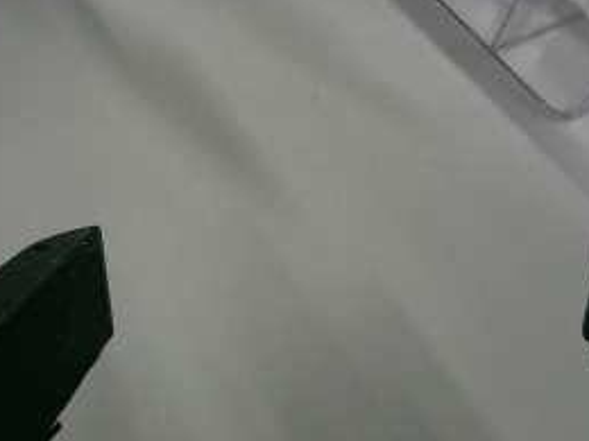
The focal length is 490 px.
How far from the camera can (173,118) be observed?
7.08 inches

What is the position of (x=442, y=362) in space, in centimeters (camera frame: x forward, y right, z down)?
(14.3, 4.3, 4.1)

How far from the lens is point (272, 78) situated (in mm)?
192

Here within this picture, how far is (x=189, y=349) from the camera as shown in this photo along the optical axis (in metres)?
0.141

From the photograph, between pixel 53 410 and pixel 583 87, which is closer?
pixel 53 410

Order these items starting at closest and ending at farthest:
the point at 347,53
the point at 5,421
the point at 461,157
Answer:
the point at 5,421 → the point at 461,157 → the point at 347,53

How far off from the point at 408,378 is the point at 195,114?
11.6 cm

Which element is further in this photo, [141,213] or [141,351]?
[141,213]

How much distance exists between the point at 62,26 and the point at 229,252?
12.5cm

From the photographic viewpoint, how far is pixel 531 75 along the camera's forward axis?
0.647ft

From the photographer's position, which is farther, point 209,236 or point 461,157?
point 461,157

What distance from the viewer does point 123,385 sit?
0.136 m

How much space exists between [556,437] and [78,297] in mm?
129

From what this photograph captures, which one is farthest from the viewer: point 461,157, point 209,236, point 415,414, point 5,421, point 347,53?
point 347,53

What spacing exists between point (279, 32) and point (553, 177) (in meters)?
0.122

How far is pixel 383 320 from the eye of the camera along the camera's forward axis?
0.485ft

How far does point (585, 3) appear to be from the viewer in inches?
6.25

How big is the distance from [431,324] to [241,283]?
0.059 meters

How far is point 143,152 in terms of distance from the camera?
17.2 centimetres

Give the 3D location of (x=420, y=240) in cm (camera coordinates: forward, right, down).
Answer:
(16.1, 4.1, 0.7)

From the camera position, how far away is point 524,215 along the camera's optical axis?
0.168m

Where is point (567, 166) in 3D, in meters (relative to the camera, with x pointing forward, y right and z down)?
(0.179, 0.101, -0.020)

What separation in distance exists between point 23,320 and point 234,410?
80 mm
